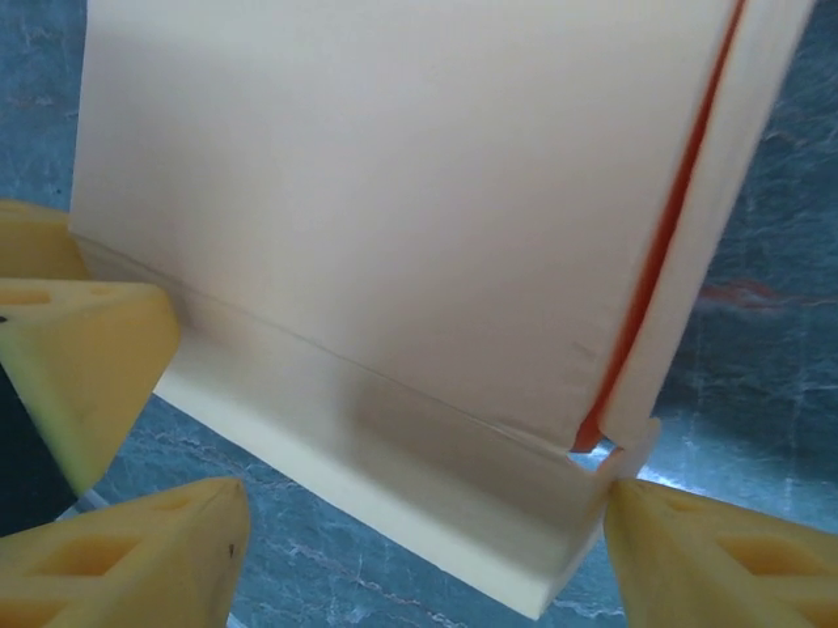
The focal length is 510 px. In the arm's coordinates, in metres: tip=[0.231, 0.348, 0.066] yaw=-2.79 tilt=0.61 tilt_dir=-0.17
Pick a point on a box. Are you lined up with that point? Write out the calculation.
Box: pixel (394, 196)
Where the gripper would land, going straight down: (426, 502)
Gap right in the image ≈ -0.006 m
Gap up in the image ≈ 0.056 m
Image right, in the arm's axes = (cos(yaw), sin(yaw)) = (cos(-2.79), sin(-2.79)) = (-0.939, -0.344)
Image up, in the arm's axes = (-sin(yaw), cos(yaw)) = (0.344, -0.939)
Move = gap right · image right + gap up · image up = -0.006 · (-0.939, -0.344) + 0.056 · (0.344, -0.939) = (0.025, -0.051) m
Target = tip + move = (0.231, 0.348) + (0.025, -0.051) = (0.256, 0.297) m
Length of the move = √(0.025² + (-0.051)²) = 0.057 m
Lined up (within 0.02 m)? 0.057 ≥ 0.02, so no
